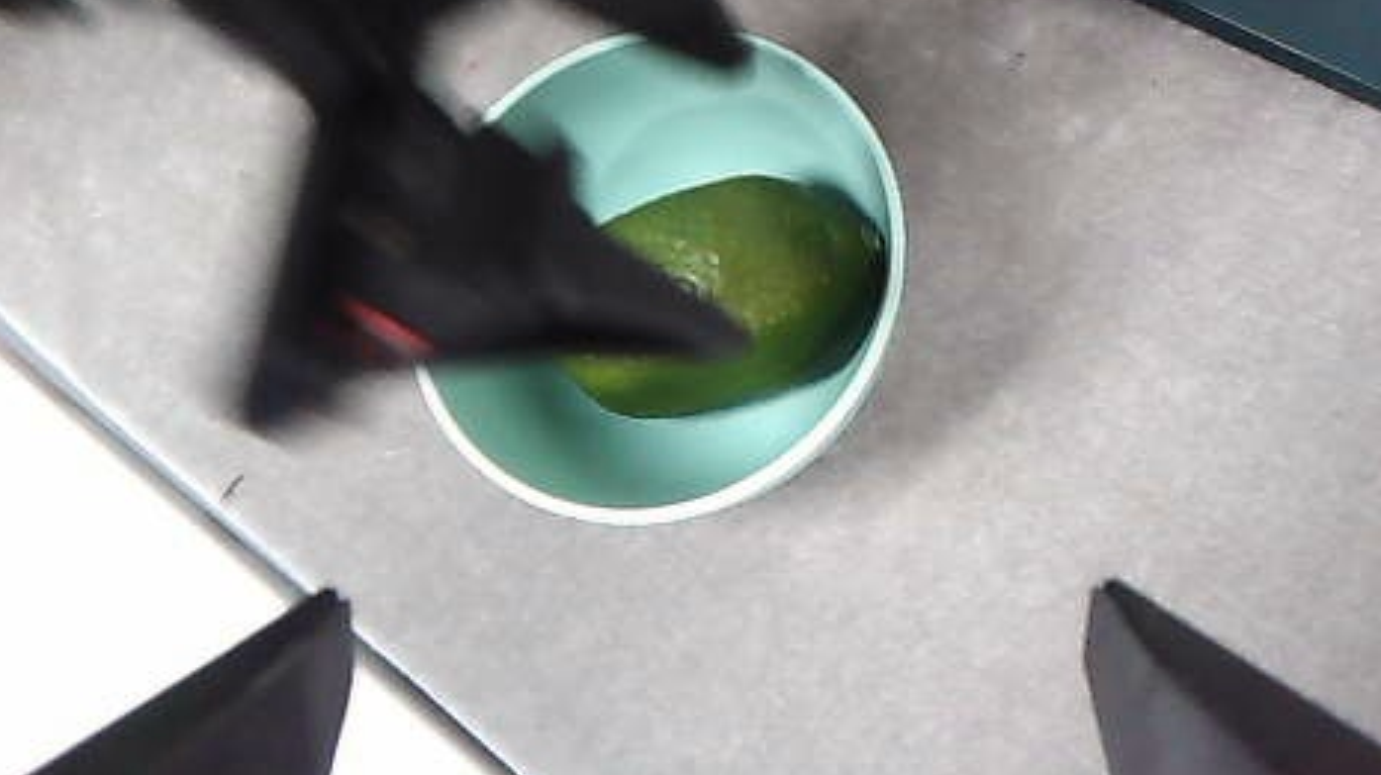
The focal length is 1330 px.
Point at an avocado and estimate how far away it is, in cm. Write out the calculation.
Location: (776, 268)
Opposite edges: (692, 188), (750, 403)
Span in the image = √((750 − 692)² + (403 − 188)²) = 223 px
Real span ≈ 5.4 cm
Depth = focal length × real span ÷ span in the image = 1330 × 5.4 ÷ 223 = 32.2 cm
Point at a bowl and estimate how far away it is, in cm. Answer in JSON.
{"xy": [640, 479], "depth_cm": 32.0}
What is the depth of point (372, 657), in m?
0.356
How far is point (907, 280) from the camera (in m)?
0.345
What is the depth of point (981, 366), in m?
0.333
